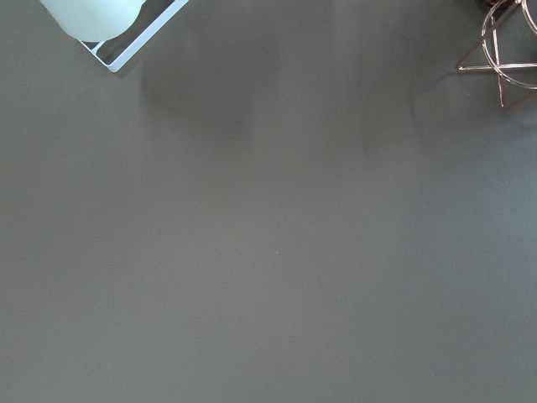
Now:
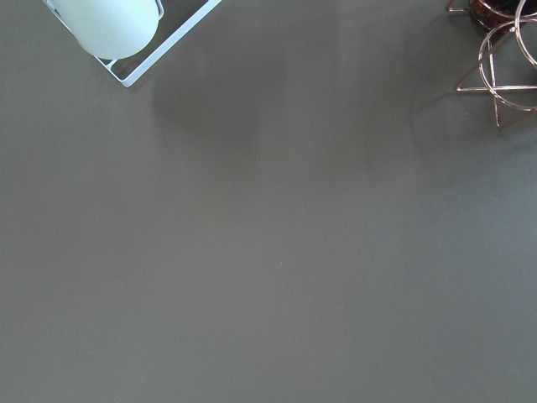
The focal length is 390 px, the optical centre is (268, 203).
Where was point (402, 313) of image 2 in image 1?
[403, 303]
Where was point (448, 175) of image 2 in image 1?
[450, 158]
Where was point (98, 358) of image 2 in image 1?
[90, 353]
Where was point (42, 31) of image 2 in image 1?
[24, 15]
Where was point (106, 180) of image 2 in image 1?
[94, 170]
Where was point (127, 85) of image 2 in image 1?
[113, 70]
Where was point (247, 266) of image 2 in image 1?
[242, 257]
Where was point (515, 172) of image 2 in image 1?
[520, 154]
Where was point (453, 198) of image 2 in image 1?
[456, 183]
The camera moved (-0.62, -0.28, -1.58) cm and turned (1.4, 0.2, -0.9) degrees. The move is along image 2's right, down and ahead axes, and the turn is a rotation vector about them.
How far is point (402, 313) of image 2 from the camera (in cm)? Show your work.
In image 1: (403, 303)
Lens distortion: small
Without the rotation = (403, 303) rotated by (-1.4, -0.2, 0.9) degrees = (401, 315)
Shift in y = 315 - 313 = 2 px, too small to triangulate
Estimated depth ≈ 38.1 cm
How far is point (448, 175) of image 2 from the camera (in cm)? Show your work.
In image 1: (450, 158)
Lens distortion: small
Without the rotation = (450, 158) rotated by (-1.4, -0.2, 0.9) degrees = (449, 171)
Shift in y = 171 - 175 = -4 px, too small to triangulate
Estimated depth ≈ 39.6 cm
